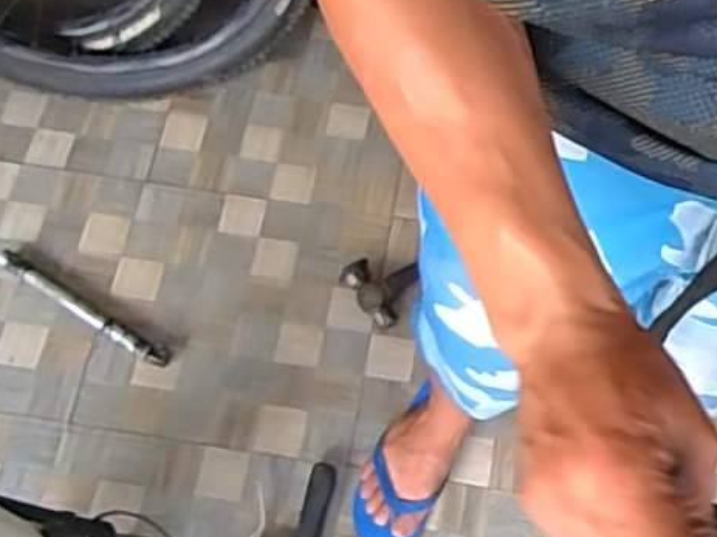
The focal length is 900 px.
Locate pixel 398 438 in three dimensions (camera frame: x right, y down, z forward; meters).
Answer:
(0.055, 0.229, 1.203)

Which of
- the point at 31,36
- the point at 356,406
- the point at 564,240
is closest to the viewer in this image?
the point at 564,240

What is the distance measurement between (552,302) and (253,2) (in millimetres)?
1115

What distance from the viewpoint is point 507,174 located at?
1.276ft

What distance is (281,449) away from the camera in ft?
4.100

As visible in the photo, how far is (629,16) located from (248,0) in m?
1.146

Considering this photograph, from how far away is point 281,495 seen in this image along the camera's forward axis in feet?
3.995

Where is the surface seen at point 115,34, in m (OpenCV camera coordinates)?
(-0.383, -0.370, 1.454)

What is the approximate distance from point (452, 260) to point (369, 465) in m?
0.629

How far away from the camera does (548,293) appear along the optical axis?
0.380 metres

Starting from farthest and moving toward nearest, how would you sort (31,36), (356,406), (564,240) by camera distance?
(31,36), (356,406), (564,240)

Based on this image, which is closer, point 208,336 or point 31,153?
point 208,336

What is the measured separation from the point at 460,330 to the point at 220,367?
65.7cm

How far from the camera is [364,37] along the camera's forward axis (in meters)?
0.409

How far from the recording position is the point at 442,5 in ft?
1.302

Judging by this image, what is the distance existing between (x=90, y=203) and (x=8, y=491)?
452 millimetres

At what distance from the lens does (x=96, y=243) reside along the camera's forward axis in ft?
4.608

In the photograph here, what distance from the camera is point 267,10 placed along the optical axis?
137.2 cm

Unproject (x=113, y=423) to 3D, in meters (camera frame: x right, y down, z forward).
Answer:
(-0.342, 0.218, 1.283)

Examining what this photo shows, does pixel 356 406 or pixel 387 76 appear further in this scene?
pixel 356 406

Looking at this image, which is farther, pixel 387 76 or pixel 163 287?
pixel 163 287

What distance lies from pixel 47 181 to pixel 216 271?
1.031 feet

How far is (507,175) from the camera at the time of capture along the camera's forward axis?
0.389m
